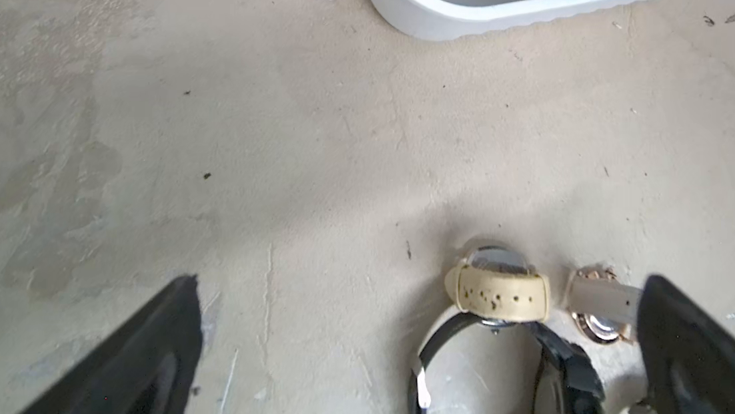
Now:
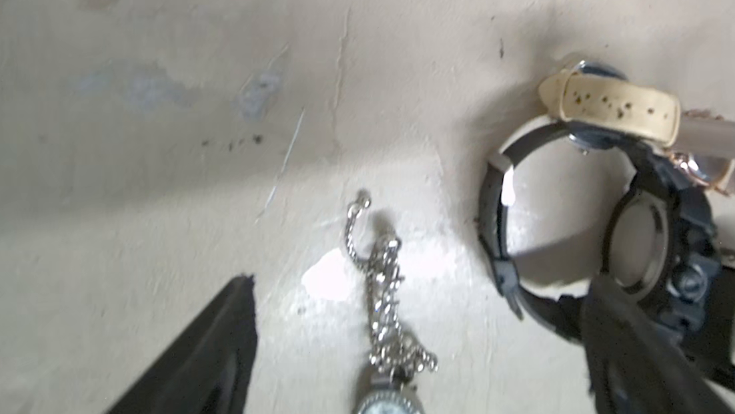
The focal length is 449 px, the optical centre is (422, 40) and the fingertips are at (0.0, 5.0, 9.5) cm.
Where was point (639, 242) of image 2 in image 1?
out of view
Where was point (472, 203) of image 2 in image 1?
[403, 408]
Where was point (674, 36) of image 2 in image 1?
[555, 203]
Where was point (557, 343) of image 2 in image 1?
out of view
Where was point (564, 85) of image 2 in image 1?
[457, 280]
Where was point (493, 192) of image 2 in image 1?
[413, 396]
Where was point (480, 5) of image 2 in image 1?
[385, 215]
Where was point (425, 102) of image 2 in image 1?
[347, 316]
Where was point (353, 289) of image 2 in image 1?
out of view
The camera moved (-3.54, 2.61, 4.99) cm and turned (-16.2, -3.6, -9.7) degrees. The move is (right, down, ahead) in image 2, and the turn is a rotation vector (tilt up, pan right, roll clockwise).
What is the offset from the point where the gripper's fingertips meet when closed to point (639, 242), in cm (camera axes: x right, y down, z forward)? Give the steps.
Match in image 1: out of view, so can't triangulate
Estimated depth ≈ 16.6 cm
Right of the camera ≈ 8.1 cm
Down from the camera ≈ 7.0 cm
From the fingertips = (right, down, depth) - fingertips = (8.1, 7.0, 16.6) - (0.0, 5.0, 9.5) = (8.1, 2.0, 7.1) cm
Between the fingers? no
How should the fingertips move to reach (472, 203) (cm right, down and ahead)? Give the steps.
Match in image 1: (403, 408)
Lens distortion: small
With the camera's turn undone = (403, 408) rotated by (16.2, 3.6, 9.7) degrees = (390, 227)
Shift in x = 390 - 472 = -82 px
Pixels from centre = 390 - 422 = -32 px
Depth = (focal length · move right - pixels from centre · move ahead) / shift = (449 · (-3.54) - (-32) · 4.99) / (-82) = (-1589.46 - (-159.68)) / (-82) = -1429.78 / (-82) = 17.4 cm
Right of the camera ≈ 2.0 cm
Down from the camera ≈ 5.9 cm
From the fingertips = (right, down, depth) - fingertips = (2.0, 5.9, 17.4) - (0.0, 5.0, 9.5) = (2.0, 0.9, 7.9) cm
Between the fingers? no
